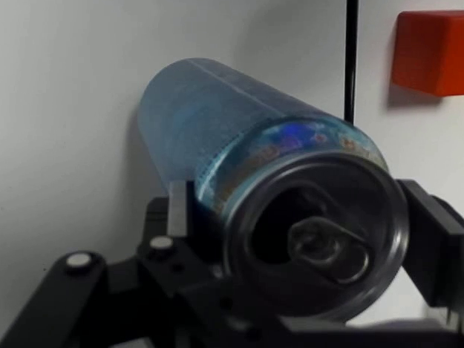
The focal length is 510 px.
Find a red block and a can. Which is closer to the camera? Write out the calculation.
Red block: at (452, 43), depth: about 30.7 cm
Can: at (301, 199), depth: about 14.8 cm
Comparison: 14.8 < 30.7
Closer: can
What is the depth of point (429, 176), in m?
0.398
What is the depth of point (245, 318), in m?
0.089
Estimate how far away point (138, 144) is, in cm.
33.2
